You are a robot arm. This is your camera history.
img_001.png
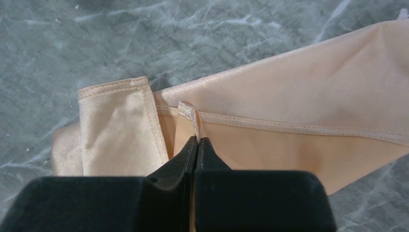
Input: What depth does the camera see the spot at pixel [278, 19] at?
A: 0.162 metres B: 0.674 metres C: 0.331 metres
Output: A
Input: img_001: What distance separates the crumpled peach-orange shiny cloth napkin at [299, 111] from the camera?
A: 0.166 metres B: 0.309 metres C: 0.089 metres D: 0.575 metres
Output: A
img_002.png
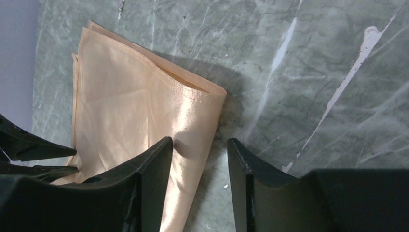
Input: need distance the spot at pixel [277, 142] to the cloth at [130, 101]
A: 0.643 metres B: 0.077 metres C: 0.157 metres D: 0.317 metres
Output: C
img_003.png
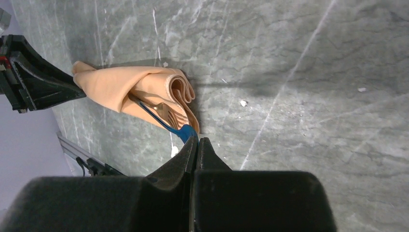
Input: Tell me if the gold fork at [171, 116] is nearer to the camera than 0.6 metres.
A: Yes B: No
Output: A
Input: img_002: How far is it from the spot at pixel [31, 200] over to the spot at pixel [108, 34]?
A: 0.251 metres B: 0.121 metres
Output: A
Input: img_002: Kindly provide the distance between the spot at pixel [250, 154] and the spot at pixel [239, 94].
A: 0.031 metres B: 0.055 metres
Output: B
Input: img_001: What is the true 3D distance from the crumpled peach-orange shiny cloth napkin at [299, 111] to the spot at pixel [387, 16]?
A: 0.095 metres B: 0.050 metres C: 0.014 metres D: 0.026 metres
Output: A
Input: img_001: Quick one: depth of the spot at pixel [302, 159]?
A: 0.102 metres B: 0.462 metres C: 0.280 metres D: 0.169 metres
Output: D
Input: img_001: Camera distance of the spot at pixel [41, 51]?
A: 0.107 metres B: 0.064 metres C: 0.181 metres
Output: C
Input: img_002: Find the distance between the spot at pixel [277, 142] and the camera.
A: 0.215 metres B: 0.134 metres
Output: B
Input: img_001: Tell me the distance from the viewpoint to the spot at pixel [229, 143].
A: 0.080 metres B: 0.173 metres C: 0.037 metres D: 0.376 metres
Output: B
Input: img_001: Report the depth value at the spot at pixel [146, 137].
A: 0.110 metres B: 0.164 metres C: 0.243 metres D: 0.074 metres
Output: B
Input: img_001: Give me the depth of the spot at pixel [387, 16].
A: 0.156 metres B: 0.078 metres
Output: A
